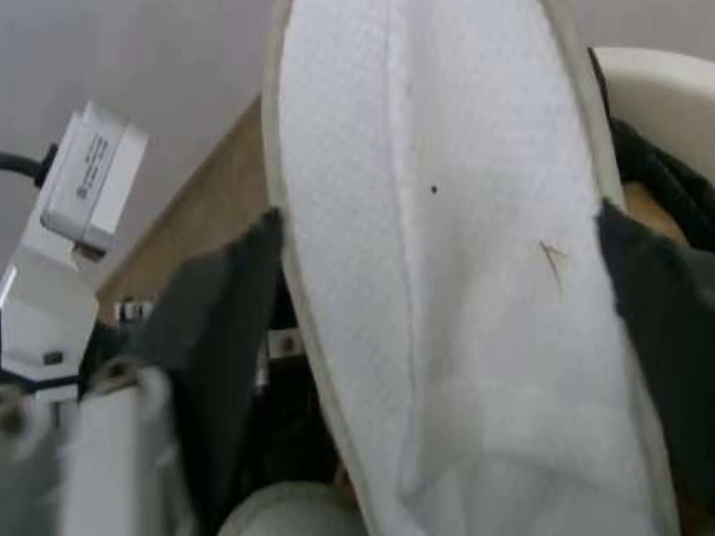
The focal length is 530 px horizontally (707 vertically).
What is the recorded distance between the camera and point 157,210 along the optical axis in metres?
0.822

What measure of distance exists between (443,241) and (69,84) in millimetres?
684

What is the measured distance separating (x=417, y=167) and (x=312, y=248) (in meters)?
0.043

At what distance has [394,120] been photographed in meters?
0.151

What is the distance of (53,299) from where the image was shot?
0.630ft

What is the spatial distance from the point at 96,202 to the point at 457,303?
0.459ft

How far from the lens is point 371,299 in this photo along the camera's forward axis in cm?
16.6

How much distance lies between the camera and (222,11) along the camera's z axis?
805 millimetres

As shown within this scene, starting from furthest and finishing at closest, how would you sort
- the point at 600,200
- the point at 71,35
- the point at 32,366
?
the point at 71,35
the point at 32,366
the point at 600,200

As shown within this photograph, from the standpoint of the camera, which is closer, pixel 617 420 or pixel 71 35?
pixel 617 420

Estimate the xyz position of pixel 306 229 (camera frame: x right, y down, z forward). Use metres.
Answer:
(-0.016, -0.010, 0.174)

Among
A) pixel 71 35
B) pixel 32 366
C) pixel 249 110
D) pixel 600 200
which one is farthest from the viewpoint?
pixel 249 110

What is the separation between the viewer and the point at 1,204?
26.69 inches

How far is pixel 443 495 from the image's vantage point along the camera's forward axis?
6.39 inches

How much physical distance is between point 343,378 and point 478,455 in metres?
0.047

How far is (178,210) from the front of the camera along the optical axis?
842 mm

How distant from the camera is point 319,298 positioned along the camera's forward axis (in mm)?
175

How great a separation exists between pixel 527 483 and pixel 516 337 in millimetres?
33

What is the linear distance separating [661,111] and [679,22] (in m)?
0.463

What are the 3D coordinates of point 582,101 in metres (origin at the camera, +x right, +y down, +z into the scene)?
(0.063, -0.035, 0.140)

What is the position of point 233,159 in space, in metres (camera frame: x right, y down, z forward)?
(-0.198, -0.132, 0.868)

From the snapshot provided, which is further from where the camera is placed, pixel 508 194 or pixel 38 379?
pixel 38 379
